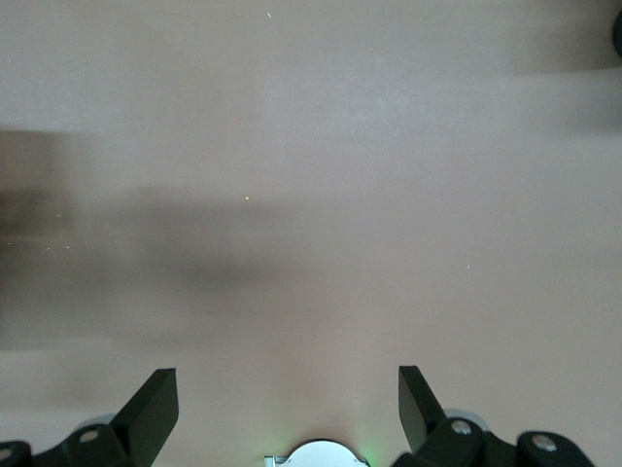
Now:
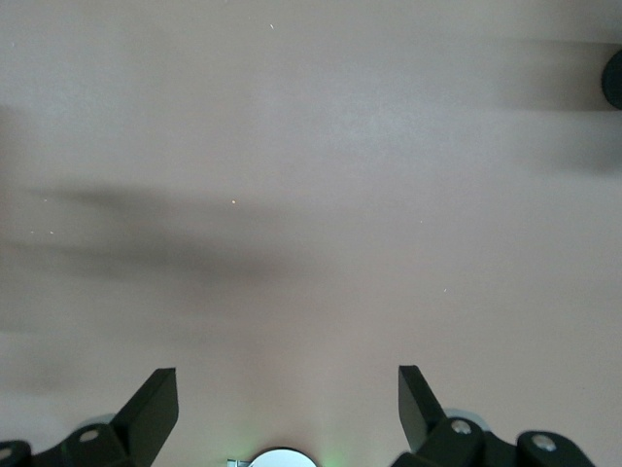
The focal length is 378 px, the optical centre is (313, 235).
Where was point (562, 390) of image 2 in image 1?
[594, 356]
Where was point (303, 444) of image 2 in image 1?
[340, 434]
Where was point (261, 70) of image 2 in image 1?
[263, 61]
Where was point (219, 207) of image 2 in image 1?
[233, 205]
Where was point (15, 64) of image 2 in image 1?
[14, 80]
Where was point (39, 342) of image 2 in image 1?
[67, 357]
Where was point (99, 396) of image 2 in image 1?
hidden
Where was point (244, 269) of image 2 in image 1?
[264, 264]
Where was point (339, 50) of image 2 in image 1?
[340, 32]
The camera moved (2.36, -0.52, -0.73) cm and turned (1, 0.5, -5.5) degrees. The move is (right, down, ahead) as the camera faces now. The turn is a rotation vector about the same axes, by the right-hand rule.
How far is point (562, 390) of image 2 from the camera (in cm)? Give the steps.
Match in image 1: (594, 356)
Lens distortion: small
Without the rotation = (594, 356) rotated by (-1, -0.5, 5.5) degrees = (578, 389)
Shift in x = 578 - 562 = 16 px
Pixels from centre = 578 - 313 = 265 px
Depth = (focal length * move right - pixels from centre * move ahead) / shift = (378 * 2.36 - 265 * (-0.73)) / 16 = (892.08 - (-193.45)) / 16 = 1085.53 / 16 = 67.8 cm
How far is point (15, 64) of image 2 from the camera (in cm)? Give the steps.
Match in image 1: (14, 80)
Lens distortion: small
Without the rotation = (14, 80) rotated by (-1, -0.5, 5.5) degrees = (27, 59)
Shift in x = 27 - 15 = 12 px
Pixels from centre = 27 - 313 = -286 px
Depth = (focal length * move right - pixels from centre * move ahead) / shift = (378 * 2.36 - (-286) * (-0.73)) / 12 = (892.08 - 208.78) / 12 = 683.3 / 12 = 56.9 cm
